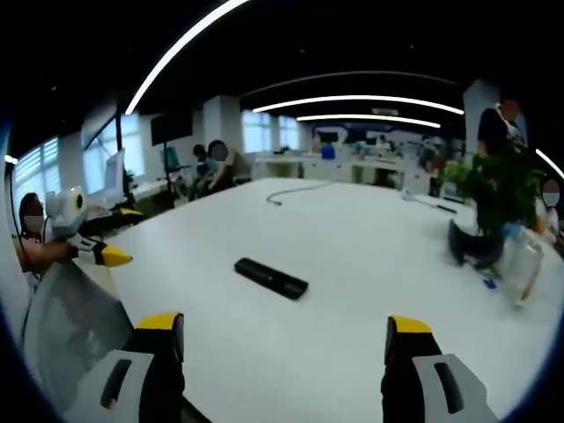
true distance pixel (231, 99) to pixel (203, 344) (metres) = 4.4
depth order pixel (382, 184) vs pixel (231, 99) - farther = pixel (382, 184)
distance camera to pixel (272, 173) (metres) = 3.4
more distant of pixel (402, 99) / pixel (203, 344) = pixel (402, 99)
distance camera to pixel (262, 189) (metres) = 1.0
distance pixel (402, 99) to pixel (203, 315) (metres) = 5.2
